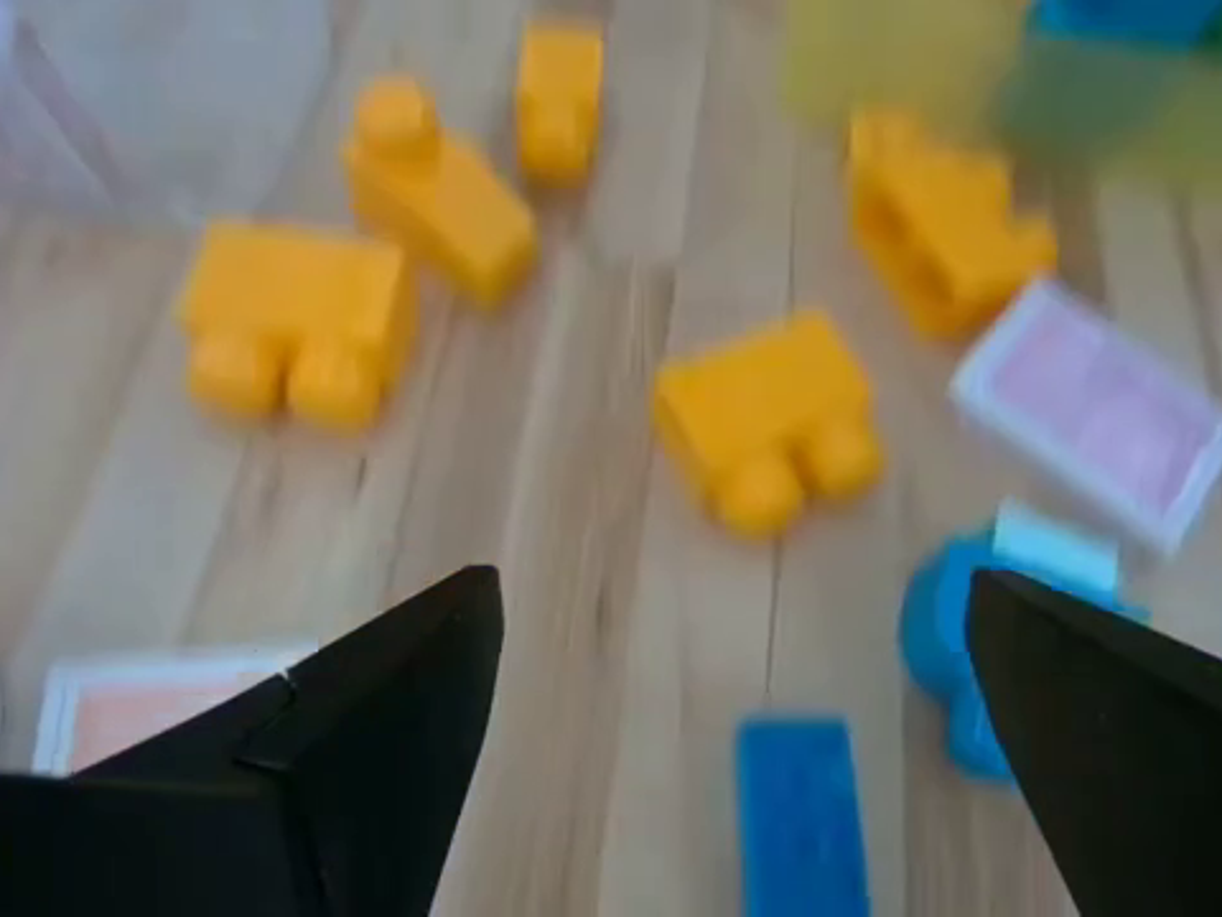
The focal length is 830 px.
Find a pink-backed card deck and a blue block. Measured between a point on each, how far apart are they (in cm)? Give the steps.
Pink-backed card deck: pixel (1062, 383), depth ≈ 29.2 cm
Blue block: pixel (798, 780), depth ≈ 23.1 cm
Gap across the image ≈ 15.7 cm
Depth gap = 29.2 − 23.1 = 6.1 cm
Total distance = √(gap across the image² + depth gap²) = √(15.7² + 6.1²) = 16.8 cm
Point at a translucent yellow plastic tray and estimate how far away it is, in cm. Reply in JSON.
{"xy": [1200, 123], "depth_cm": 32.6}
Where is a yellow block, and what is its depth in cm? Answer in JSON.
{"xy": [299, 294], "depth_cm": 25.8}
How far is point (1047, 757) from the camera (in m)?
0.088
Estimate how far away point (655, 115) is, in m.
0.350
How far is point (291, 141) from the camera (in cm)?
32.1
